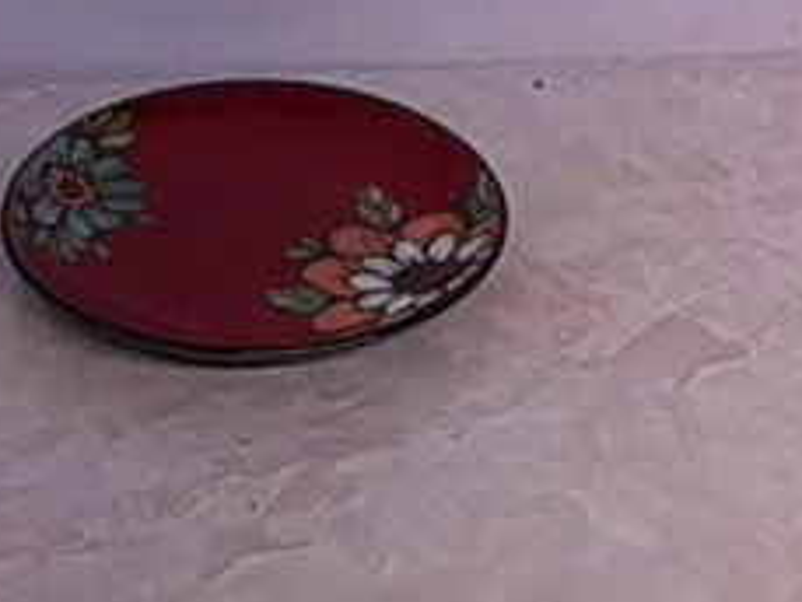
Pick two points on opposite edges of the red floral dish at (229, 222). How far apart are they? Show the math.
Real size ≈ 15.8 cm
Opposite edges: (1, 222), (506, 222)
Apparent size = 506 - 1 = 505 px
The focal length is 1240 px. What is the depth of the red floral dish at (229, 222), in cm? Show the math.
Distance = focal length × real size / apparent size = 1240 × 15.8 / 505 = 38.8 cm
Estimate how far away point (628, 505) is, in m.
0.299
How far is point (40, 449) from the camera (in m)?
0.317
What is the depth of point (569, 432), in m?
0.324
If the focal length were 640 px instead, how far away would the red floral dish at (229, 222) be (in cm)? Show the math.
Distance = focal length × real size / apparent size = 640 × 15.8 / 505 = 20.0 cm
